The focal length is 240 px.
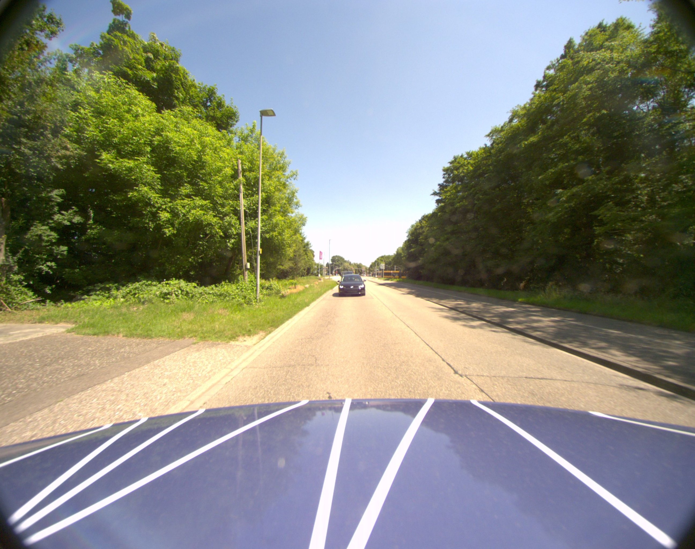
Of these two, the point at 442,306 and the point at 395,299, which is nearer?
the point at 442,306

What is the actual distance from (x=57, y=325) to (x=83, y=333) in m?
1.48

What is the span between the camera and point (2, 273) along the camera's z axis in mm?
6927

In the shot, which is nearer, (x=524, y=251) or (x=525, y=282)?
(x=524, y=251)

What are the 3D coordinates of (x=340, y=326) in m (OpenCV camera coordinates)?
(-0.26, 1.53, 7.62)

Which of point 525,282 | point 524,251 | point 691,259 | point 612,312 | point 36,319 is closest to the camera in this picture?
point 36,319

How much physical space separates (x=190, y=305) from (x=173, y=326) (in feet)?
7.08

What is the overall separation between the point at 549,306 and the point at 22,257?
65.7ft

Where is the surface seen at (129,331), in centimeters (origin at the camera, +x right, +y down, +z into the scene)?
(-508, 125, 566)

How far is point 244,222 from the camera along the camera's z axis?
13.8 m

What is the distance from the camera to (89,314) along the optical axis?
6.74 meters

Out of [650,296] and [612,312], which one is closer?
[612,312]

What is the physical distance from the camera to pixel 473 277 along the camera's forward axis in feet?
93.1

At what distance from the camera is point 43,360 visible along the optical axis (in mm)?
4206

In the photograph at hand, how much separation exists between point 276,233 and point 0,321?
31.7ft

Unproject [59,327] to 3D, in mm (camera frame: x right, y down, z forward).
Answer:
(-7127, 1244, 6022)

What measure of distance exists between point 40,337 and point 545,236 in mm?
18652

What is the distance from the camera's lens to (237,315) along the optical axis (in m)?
8.04

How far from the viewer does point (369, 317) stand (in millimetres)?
9175

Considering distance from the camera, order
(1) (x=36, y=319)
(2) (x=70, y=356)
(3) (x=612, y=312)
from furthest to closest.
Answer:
(3) (x=612, y=312)
(1) (x=36, y=319)
(2) (x=70, y=356)

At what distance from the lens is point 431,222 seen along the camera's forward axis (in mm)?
30906

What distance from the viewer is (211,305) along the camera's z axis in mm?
8631

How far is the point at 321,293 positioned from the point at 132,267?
1067 cm
